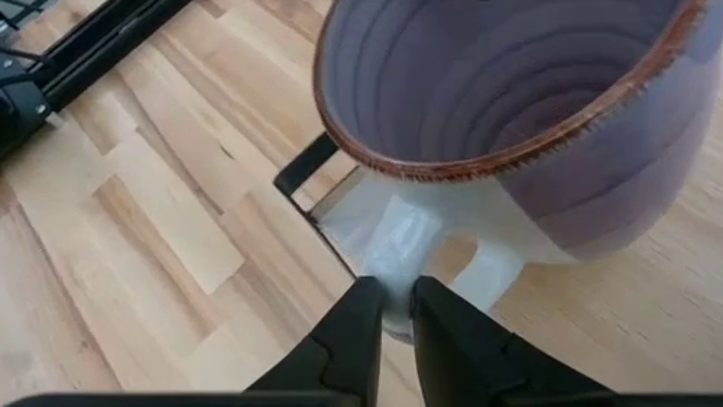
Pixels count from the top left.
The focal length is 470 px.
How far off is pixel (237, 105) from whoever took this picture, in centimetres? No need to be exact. 47 cm
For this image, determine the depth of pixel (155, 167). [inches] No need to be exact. 18 in
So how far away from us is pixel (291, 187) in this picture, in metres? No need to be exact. 0.19 m
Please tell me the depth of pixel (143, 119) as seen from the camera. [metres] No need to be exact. 0.49 m
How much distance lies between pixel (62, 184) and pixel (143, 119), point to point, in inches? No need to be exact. 4 in
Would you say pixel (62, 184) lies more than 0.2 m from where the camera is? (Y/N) Y
